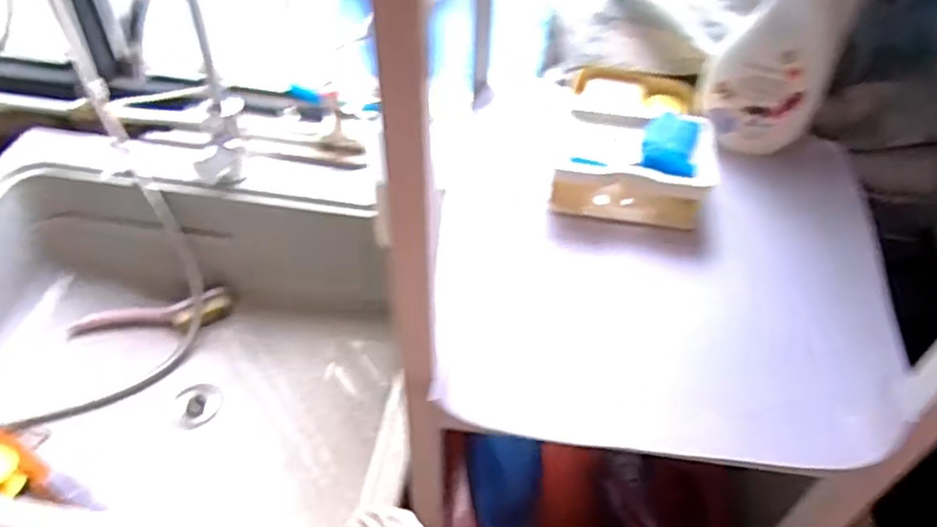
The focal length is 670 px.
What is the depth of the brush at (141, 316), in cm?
99.1
